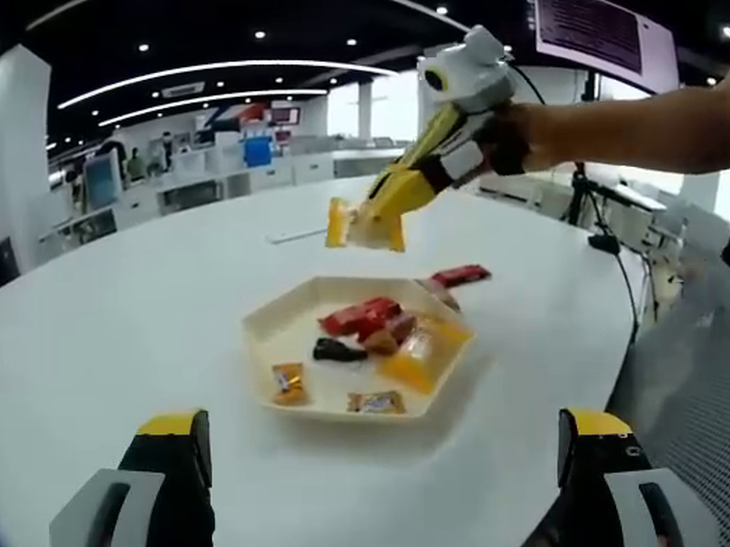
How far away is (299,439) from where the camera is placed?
7.62 inches

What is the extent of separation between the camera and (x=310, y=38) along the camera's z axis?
3.833m

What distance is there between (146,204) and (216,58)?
3.903 m

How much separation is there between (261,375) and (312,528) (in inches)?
5.43

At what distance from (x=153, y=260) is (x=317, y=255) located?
37.9 centimetres

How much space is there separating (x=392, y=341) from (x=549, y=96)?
5.332 m

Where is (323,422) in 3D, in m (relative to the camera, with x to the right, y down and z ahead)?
(-0.033, 0.116, 0.209)

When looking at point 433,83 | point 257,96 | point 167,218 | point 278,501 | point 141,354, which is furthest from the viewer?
point 257,96

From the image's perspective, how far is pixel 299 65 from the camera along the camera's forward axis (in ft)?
16.630

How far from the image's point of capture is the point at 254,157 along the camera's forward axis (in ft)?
7.690

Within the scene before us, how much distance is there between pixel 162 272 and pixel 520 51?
18.070ft

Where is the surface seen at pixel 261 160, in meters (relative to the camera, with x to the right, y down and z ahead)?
(-0.913, -0.997, 2.372)

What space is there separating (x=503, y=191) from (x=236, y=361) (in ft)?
16.768

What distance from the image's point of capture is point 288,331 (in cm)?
30.4

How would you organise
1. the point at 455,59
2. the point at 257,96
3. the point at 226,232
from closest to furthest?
the point at 455,59
the point at 226,232
the point at 257,96

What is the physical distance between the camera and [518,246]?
548 millimetres

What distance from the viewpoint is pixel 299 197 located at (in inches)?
38.58

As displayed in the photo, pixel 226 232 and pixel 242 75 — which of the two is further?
pixel 242 75

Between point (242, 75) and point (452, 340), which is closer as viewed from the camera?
point (452, 340)

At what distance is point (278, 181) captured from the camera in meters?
2.380

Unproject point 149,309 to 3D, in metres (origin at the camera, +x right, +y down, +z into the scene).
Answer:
(-0.321, 0.048, 0.353)

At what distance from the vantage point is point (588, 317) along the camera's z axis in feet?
1.037

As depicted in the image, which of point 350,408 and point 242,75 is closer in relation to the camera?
point 350,408
